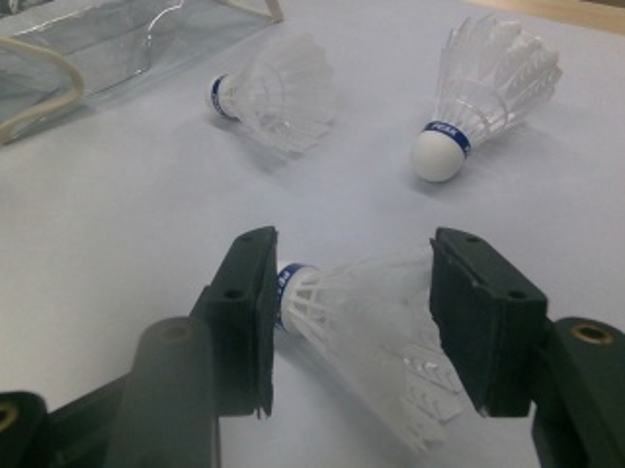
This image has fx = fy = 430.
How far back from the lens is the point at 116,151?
The camera is 263 millimeters from the point at 116,151.
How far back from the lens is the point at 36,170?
The camera is 258 millimeters from the point at 36,170.
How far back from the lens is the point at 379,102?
The camera is 267 millimeters from the point at 379,102.
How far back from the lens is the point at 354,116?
The camera is 260 millimeters from the point at 354,116.
